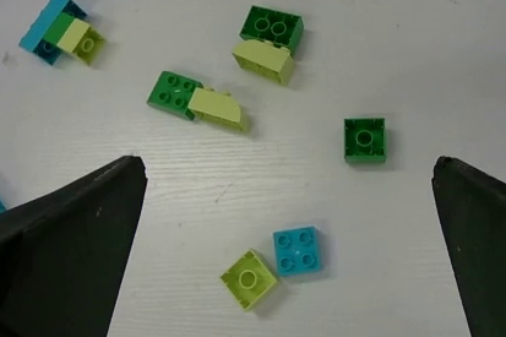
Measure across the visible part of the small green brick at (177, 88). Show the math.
Real size ≈ 3.2 cm
Edges: (170, 110), (182, 75)
Size in pixels = √((182 − 170)² + (110 − 75)²) = 37 px
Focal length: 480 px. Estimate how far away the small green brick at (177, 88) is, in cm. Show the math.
Distance = focal length × real size / size in pixels = 480 × 3.2 / 37 = 41.5 cm
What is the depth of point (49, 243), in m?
0.09
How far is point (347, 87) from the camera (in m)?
0.41
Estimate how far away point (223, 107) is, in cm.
38.8
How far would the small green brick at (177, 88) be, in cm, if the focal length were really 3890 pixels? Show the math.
Distance = focal length × real size / size in pixels = 3890 × 3.2 / 37 = 336.4 cm
